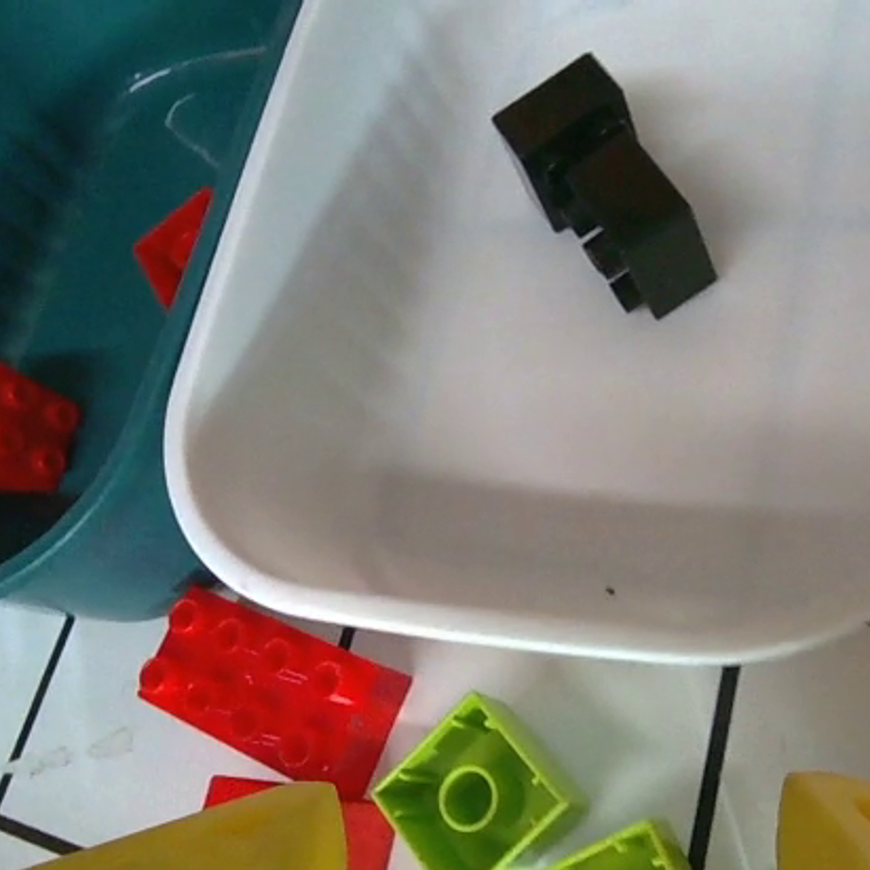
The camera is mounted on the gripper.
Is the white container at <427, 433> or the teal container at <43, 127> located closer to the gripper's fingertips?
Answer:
the white container
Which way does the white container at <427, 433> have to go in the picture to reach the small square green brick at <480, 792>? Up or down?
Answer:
down
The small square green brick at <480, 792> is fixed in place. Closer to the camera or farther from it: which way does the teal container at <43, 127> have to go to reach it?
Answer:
closer
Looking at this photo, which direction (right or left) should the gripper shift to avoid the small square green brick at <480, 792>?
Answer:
right
